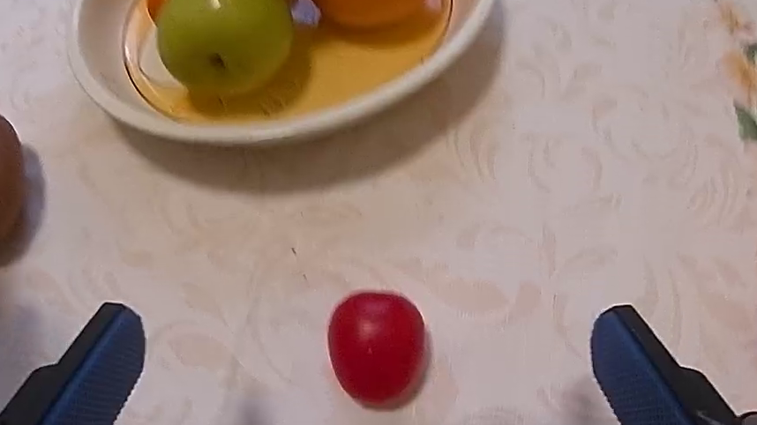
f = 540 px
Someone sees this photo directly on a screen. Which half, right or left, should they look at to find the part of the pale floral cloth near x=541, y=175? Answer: Right
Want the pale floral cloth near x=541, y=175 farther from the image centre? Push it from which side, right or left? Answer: Left
